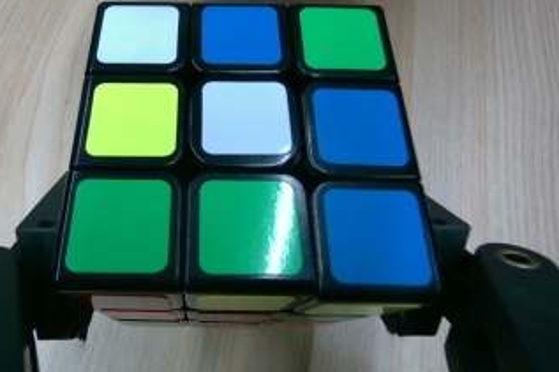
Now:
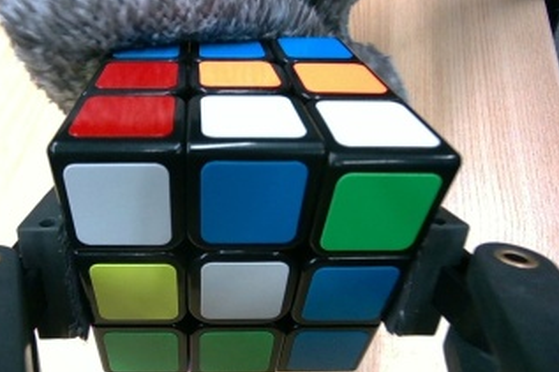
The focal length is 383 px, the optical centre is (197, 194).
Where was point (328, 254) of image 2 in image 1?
moved
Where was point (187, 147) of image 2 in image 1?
moved
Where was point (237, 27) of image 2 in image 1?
out of view
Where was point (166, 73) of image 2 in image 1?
moved
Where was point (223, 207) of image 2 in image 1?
moved
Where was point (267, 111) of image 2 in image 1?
moved
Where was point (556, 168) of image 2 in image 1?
out of view
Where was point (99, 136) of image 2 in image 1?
moved
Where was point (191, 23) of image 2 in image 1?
out of view
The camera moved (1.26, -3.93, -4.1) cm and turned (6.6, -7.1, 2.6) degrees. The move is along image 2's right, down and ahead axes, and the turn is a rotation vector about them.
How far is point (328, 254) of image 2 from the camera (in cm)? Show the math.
In image 1: it moved, so can't triangulate
Depth by eye ~ 7.2 cm
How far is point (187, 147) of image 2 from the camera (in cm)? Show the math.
In image 1: it moved, so can't triangulate
Depth by eye ~ 6.1 cm
